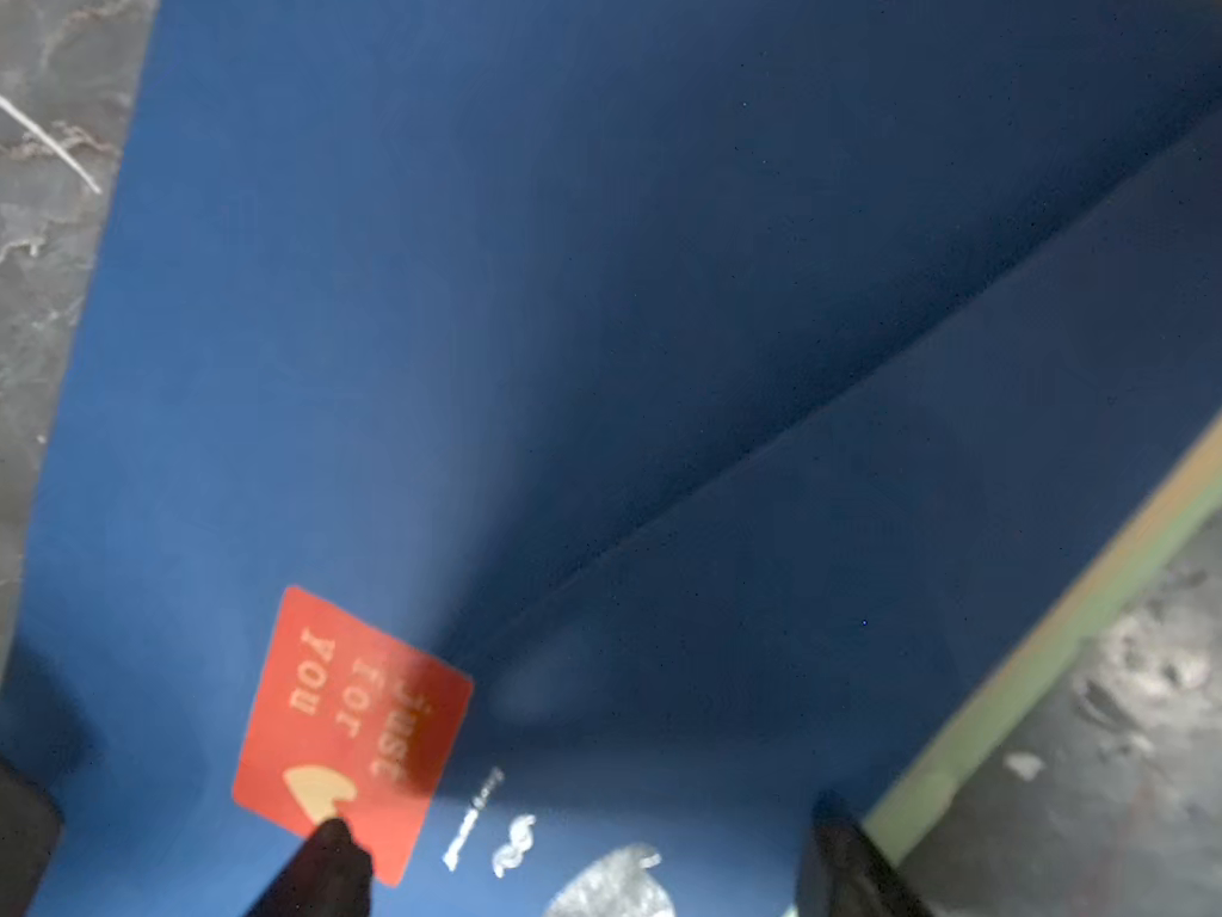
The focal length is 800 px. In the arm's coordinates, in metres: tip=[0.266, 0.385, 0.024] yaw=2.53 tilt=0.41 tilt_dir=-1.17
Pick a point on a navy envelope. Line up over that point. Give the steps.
Navy envelope: pixel (612, 178)
Spot straight below the gripper: (622, 815)
Error right in the picture ≈ -0.002 m
Error up in the picture ≈ 0.073 m
Picture right, in the arm's axes = (cos(yaw), sin(yaw)) = (cos(2.53), sin(2.53)) = (-0.819, 0.574)
Picture up, in the arm's axes = (-sin(yaw), cos(yaw)) = (-0.574, -0.819)
Move = error right × picture right + error up × picture up = -0.002 × (-0.819, 0.574) + 0.073 × (-0.574, -0.819) = (-0.040, -0.061) m
Goal = tip + move = (0.266, 0.385) + (-0.040, -0.061) = (0.226, 0.324) m
Distance to move = √((-0.040)² + (-0.061)²) = 0.073 m
Already lined up (within 0.02 m)? 0.073 ≥ 0.02, so no
